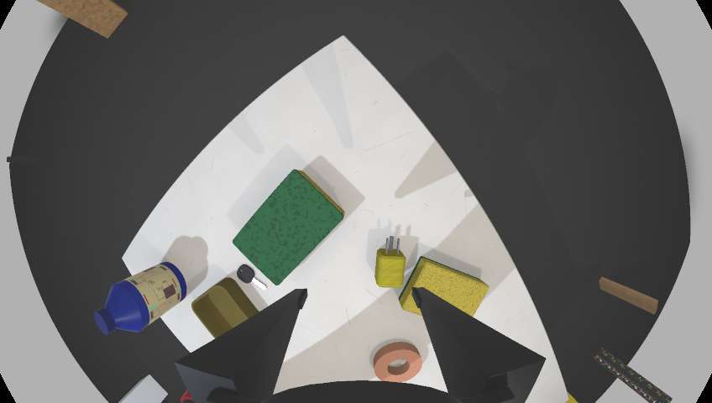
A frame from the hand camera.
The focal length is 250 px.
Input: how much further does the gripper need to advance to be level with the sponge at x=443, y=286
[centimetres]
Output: 10.5 centimetres or so.
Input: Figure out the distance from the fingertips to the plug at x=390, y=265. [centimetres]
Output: Approximately 10.2 centimetres.
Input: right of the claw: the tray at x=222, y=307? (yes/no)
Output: no
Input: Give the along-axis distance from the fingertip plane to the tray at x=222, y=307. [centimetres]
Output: 12.3 centimetres in the pointing direction.
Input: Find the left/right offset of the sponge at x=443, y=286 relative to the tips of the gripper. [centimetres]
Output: Approximately 10.1 centimetres right.
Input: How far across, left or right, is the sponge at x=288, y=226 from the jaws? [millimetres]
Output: 74 millimetres left to line up with the sponge at x=288, y=226.
